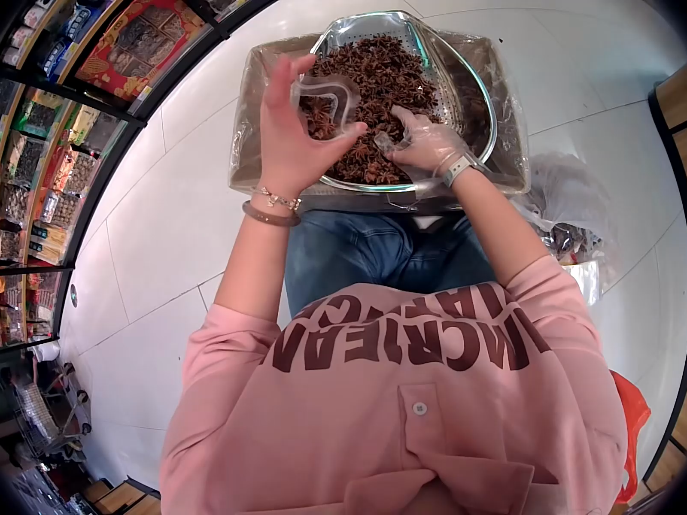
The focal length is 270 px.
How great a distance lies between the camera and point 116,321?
3.130 feet

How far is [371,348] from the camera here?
209 mm

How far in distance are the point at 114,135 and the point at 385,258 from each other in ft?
4.305

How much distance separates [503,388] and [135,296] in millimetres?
1317

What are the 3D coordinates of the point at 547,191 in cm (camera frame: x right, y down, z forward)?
(47.9, -15.2, 47.0)

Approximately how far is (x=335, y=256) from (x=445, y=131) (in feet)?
1.004

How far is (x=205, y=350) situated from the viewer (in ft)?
0.783

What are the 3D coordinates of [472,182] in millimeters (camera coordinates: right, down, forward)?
(159, -92, 290)

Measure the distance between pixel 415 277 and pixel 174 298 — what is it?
0.877 meters

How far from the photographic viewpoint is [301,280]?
525 millimetres

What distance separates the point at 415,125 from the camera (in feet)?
1.120

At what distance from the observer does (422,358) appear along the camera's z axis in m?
0.206

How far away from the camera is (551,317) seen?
19.6cm

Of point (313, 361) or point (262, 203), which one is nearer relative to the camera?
point (313, 361)

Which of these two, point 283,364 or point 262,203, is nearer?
point 283,364

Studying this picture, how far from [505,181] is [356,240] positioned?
1.038 feet

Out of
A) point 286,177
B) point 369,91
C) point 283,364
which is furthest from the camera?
point 369,91

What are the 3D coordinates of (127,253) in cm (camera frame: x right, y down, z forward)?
(-101.0, -1.6, 93.3)

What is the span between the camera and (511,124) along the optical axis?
1.140 ft

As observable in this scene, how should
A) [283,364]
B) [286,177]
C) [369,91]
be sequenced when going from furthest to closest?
1. [369,91]
2. [286,177]
3. [283,364]

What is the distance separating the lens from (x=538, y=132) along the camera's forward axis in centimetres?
57.5

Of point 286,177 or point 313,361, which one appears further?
point 286,177

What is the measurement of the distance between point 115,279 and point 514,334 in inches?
59.45
